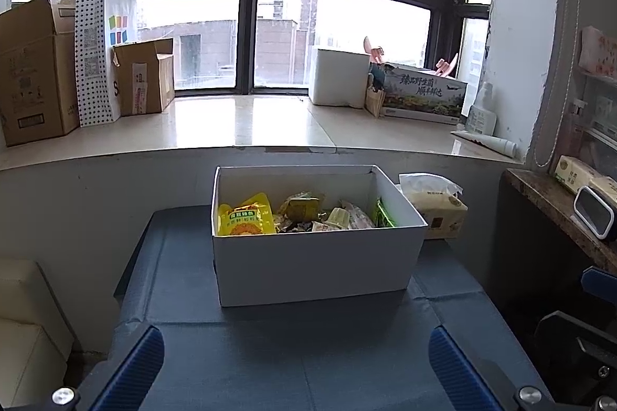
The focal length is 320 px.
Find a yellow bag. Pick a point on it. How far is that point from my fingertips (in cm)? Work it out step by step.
Where the fingertips would meet: pixel (298, 317), depth ~ 13.1 cm
Yellow bag: pixel (253, 216), depth ~ 46.8 cm
Ahead = object depth - fingertip depth = 46.8 - 13.1 = 33.7 cm
Right of the fingertips ~ -6.6 cm
Down from the fingertips ~ -5.9 cm
Total distance = sqrt(ahead**2 + right**2 + down**2) = sqrt(33.7**2 + (-6.6)**2 + (-5.9)**2) = 34.8 cm
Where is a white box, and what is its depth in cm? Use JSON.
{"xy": [305, 266], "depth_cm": 41.6}
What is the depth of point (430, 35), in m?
0.999
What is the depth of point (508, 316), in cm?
105.4
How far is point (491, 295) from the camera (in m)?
1.019
